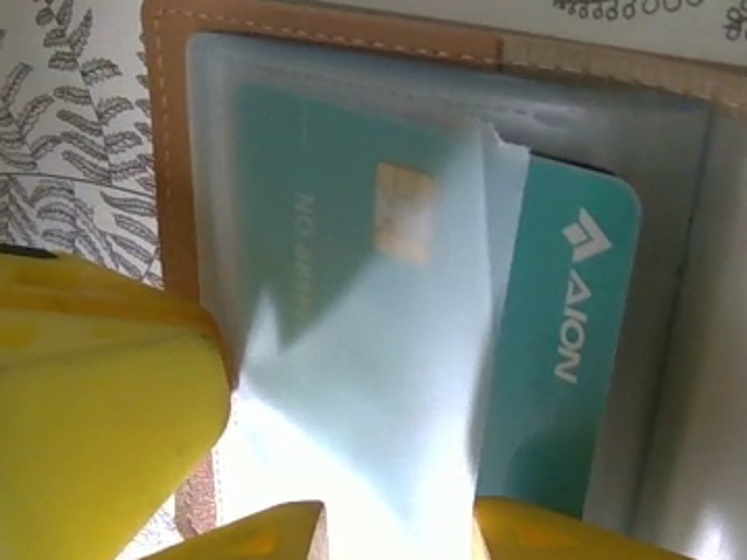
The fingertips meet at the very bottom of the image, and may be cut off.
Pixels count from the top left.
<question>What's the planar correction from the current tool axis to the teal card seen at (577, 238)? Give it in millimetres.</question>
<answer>right by 18 / up by 36</answer>
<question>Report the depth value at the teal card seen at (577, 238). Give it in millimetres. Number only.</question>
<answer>81</answer>
